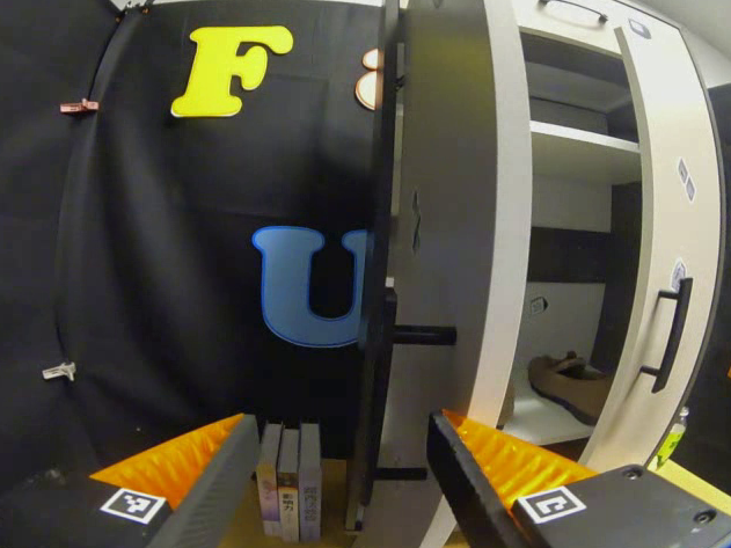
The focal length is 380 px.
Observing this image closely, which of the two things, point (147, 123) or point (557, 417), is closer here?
point (557, 417)

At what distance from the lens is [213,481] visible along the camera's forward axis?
3.61 inches

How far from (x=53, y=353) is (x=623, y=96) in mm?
1379

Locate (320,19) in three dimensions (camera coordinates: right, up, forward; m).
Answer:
(-0.114, 0.786, 0.781)

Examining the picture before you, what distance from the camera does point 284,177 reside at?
2.683 feet

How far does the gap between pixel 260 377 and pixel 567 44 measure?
99.2cm

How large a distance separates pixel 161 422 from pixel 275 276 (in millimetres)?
551

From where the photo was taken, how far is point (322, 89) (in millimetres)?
809

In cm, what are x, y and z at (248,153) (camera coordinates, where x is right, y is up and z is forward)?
(-27.4, 31.8, 79.4)

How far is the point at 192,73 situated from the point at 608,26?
0.92 metres

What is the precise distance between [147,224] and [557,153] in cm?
85.3

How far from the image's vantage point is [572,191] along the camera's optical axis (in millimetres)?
651

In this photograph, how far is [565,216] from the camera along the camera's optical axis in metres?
0.66

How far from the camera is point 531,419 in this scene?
478mm

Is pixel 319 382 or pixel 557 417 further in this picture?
pixel 319 382

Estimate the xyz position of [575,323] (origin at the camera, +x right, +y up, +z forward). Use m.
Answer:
(0.440, -0.127, 0.686)

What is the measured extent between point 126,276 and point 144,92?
53.2 centimetres

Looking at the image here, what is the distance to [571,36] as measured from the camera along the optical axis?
0.36 meters

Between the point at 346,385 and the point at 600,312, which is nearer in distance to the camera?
the point at 600,312

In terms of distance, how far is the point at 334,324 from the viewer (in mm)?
874

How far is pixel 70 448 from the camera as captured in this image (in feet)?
1.96
